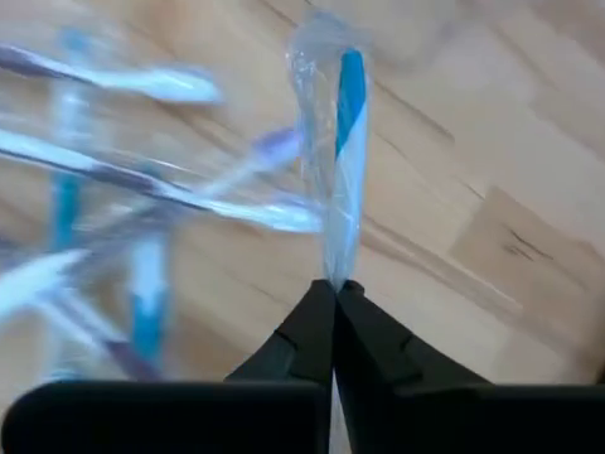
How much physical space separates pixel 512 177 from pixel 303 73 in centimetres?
11.9

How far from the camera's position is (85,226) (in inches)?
7.45

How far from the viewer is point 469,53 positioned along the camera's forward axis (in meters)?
0.209

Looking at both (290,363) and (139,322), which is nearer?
(290,363)

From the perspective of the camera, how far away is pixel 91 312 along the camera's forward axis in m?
0.190

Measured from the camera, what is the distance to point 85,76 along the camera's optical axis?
7.44 inches

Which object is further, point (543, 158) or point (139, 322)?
point (543, 158)

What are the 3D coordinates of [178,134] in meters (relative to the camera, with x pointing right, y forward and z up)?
(-0.059, 0.194, 0.044)

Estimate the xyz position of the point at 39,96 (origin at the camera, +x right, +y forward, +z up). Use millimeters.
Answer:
(-123, 187, 61)

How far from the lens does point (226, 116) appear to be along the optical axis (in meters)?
0.197

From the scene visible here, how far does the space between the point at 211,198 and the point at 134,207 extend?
0.119ft

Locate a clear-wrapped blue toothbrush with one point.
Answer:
(347, 126)

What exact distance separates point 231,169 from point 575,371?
20.8 centimetres

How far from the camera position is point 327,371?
0.063 meters

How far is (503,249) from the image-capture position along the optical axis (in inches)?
8.37

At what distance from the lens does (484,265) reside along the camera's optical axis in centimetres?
21.2

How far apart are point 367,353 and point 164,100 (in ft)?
0.547

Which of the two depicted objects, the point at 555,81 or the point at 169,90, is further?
the point at 555,81
